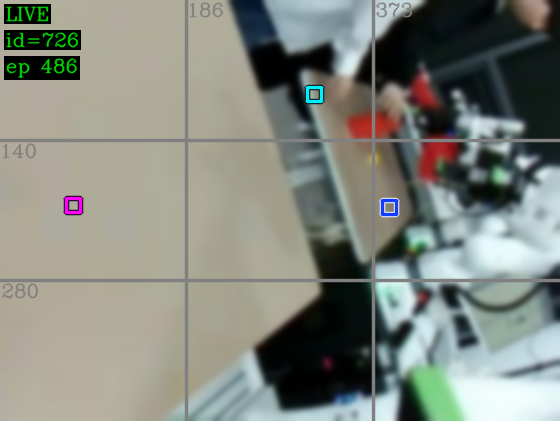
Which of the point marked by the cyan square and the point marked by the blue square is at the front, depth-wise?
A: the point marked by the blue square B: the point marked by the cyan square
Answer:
B
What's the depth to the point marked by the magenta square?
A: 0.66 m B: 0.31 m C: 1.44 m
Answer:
A
